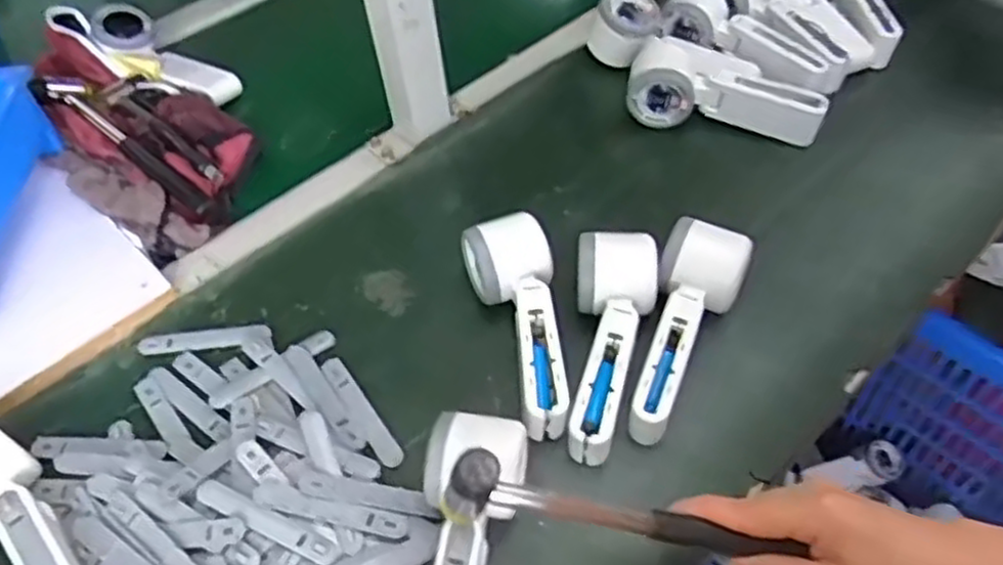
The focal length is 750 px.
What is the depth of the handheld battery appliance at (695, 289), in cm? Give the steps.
Edge pixels: (716, 225), (644, 445)
Actual size ≈ 15.7 cm
Size in pixels = sqrt((716 - 644)^2 + (445 - 225)^2) = 231 px
Depth = focal length * actual size / size in pixels = 750 * 15.7 / 231 = 51.0 cm
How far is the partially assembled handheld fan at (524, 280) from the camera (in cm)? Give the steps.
Edge pixels: (495, 218), (561, 436)
Actual size ≈ 15.9 cm
Size in pixels = sqrt((561 - 495)^2 + (436 - 218)^2) = 228 px
Depth = focal length * actual size / size in pixels = 750 * 15.9 / 228 = 52.3 cm
